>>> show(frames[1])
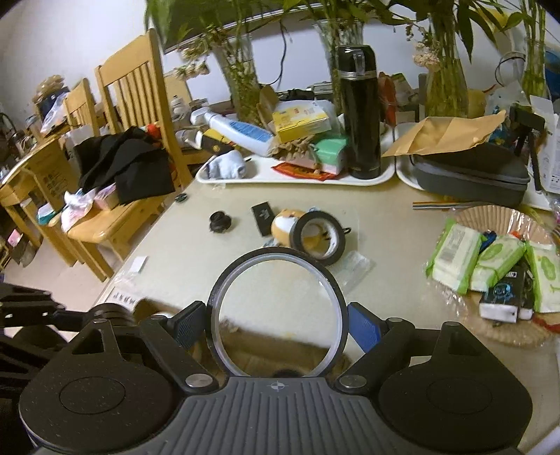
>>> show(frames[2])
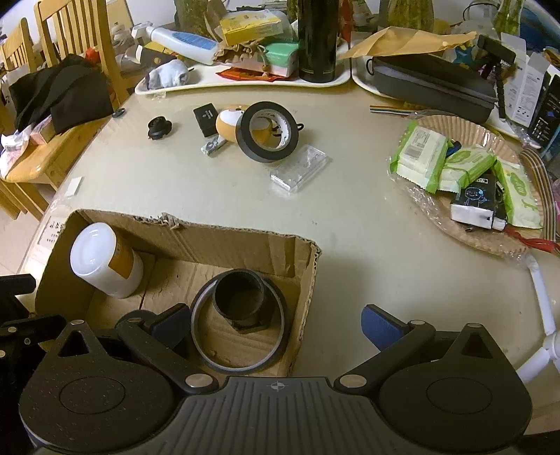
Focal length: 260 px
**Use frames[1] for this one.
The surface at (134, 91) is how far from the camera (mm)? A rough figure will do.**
742mm

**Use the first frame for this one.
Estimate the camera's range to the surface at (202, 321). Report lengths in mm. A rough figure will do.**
122mm

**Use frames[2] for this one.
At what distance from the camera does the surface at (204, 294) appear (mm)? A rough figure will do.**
217mm

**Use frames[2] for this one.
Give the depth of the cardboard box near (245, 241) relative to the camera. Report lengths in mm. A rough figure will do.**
185mm

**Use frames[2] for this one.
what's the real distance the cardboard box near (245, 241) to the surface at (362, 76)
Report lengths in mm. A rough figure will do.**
395mm

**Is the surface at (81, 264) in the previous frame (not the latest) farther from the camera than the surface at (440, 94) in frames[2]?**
Yep

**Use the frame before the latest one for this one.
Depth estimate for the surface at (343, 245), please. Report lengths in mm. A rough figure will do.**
333mm

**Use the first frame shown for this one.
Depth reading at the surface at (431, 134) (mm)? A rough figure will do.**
328mm

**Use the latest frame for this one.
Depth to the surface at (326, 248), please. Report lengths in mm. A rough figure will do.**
245mm

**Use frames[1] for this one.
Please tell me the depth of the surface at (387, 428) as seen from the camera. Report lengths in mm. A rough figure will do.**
39mm

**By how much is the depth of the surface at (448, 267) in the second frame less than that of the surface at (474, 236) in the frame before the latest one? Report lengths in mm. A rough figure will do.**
39mm

